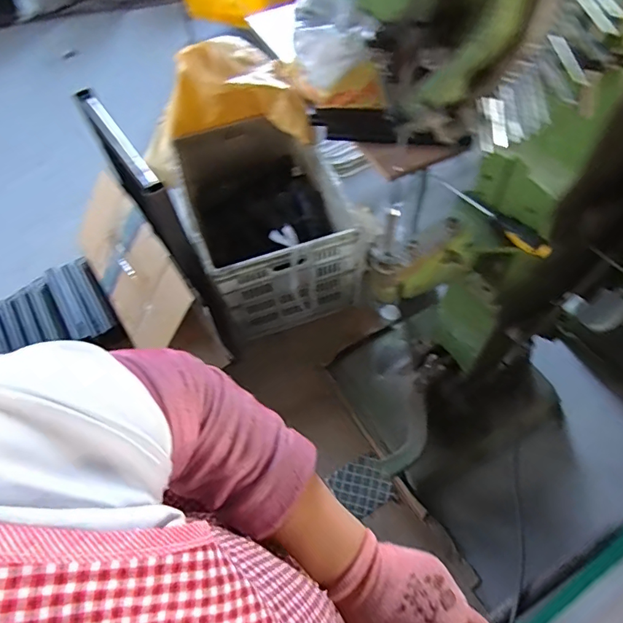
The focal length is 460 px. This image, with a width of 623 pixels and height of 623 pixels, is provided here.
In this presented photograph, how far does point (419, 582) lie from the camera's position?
346 millimetres

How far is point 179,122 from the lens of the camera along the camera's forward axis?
1.617m

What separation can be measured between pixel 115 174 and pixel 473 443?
1253mm

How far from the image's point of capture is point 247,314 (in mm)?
1497

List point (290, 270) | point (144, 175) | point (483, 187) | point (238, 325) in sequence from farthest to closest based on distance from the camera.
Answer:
point (238, 325)
point (290, 270)
point (144, 175)
point (483, 187)

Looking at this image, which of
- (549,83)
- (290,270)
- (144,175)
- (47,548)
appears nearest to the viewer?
(47,548)

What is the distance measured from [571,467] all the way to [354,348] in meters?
0.715

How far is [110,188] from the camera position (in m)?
1.305

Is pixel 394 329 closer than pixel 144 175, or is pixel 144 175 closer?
pixel 144 175

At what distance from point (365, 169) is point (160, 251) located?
932 mm

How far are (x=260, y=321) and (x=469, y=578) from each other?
0.954 metres

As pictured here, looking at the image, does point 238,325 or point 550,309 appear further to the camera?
point 238,325

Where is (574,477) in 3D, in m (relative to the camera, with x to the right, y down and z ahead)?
(0.742, 0.470, 1.286)

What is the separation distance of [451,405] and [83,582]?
1190 millimetres

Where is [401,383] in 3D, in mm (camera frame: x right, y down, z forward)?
(285, 226, 1440)

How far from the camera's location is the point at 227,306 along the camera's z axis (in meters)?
1.426

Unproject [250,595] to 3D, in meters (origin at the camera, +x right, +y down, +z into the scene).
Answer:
(-0.025, 0.118, 0.189)

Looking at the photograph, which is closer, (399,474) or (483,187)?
(483,187)

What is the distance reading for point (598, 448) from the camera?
1446mm

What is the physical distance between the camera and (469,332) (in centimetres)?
120.5

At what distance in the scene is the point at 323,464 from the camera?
1537mm

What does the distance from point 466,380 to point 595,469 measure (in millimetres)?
588

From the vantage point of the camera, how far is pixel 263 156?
5.605ft
